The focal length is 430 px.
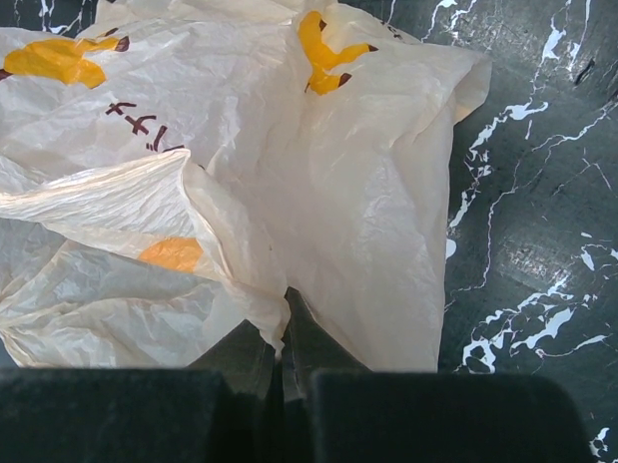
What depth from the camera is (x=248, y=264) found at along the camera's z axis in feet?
0.344

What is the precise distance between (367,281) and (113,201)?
0.319ft

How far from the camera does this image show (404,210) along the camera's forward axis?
0.179m

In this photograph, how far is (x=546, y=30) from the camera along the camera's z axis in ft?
0.836

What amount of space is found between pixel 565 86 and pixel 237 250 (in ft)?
0.799

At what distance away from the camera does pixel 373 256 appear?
0.565ft

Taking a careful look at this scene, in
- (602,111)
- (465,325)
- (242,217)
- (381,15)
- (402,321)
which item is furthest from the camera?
(465,325)

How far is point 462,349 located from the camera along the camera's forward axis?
12.72 inches

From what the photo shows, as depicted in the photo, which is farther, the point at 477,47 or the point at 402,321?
the point at 477,47

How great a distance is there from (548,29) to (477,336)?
0.661 ft

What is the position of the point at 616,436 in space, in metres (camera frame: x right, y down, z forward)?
(0.208, 0.139, 0.300)

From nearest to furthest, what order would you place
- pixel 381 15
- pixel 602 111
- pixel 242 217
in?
1. pixel 242 217
2. pixel 602 111
3. pixel 381 15

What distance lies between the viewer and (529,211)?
28.3 centimetres

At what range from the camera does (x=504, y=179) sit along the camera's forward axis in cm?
28.3

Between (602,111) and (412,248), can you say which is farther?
(602,111)

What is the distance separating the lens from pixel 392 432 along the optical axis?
0.103ft

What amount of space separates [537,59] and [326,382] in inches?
11.15

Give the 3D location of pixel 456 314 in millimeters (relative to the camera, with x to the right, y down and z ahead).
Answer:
(106, 60, 318)

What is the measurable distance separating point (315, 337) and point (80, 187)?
7.2 cm

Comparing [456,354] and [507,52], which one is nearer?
[507,52]

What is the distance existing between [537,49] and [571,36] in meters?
0.017

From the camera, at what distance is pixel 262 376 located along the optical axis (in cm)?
7.4

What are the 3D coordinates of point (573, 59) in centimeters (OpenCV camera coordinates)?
(15.0, -9.8, 25.4)
